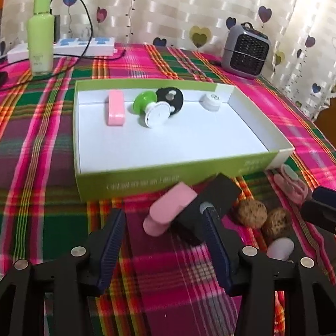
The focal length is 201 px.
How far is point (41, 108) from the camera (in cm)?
22.0
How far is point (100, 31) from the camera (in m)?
0.45
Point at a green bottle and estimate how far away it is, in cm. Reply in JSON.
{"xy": [41, 37], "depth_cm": 23.3}
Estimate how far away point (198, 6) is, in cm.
46.0
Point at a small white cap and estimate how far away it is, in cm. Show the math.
Position in the image: (210, 101)
Opposite edges: (202, 96), (220, 107)
Span in the image = √((220 − 202)² + (107 − 96)²) = 21 px
Real span ≈ 3.1 cm
Depth = focal length × real span ÷ span in the image = 201 × 3.1 ÷ 21 = 29.7 cm
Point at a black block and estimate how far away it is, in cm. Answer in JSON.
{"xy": [219, 190], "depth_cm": 16.0}
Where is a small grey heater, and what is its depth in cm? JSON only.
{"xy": [246, 50], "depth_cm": 40.2}
